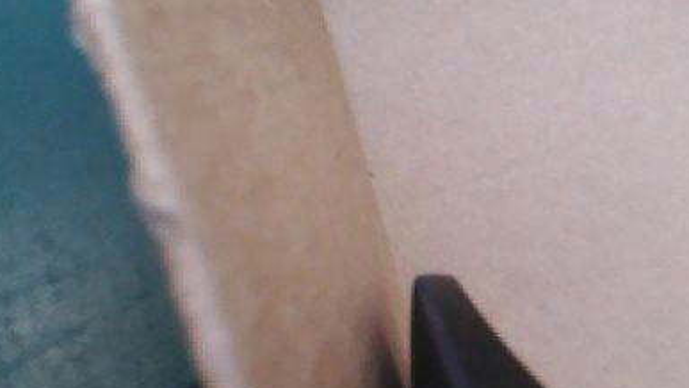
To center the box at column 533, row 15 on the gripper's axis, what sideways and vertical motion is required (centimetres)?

right by 3.1 centimetres / up by 3.3 centimetres

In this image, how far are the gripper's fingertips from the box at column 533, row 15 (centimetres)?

approx. 6.7 centimetres

